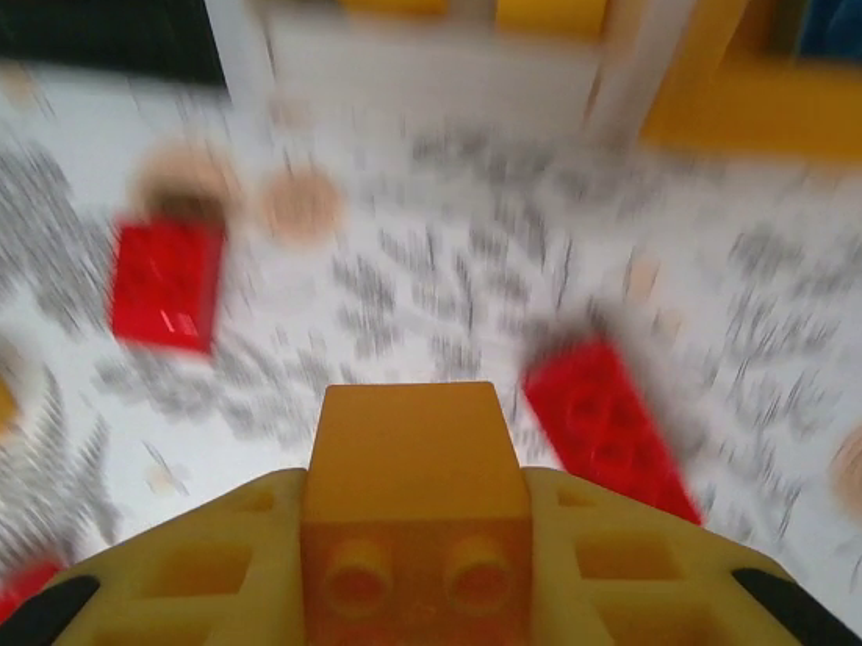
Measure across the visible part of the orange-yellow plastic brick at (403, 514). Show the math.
Actual size ≈ 2.8 cm
Edge pixels: (302, 514), (529, 514)
Size in the image = 529 - 302 = 227 px
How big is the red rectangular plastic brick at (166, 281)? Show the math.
Actual size ≈ 4.1 cm
Edge pixels: (158, 344), (174, 223)
Size in the image = √((174 - 158)² + (344 - 223)²) = 122 px
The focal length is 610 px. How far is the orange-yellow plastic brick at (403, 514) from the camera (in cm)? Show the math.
Distance = focal length · actual size / size in the image = 610 · 2.8 / 227 = 7.5 cm
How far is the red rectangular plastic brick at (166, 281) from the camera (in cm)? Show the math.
Distance = focal length · actual size / size in the image = 610 · 4.1 / 122 = 20.5 cm
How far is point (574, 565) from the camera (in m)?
0.065
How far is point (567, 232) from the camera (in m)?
0.207
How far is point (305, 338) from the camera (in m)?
0.218
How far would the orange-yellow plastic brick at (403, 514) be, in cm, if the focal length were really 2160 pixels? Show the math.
Distance = focal length · actual size / size in the image = 2160 · 2.8 / 227 = 26.6 cm
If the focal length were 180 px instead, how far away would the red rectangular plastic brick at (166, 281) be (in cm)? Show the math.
Distance = focal length · actual size / size in the image = 180 · 4.1 / 122 = 6.0 cm
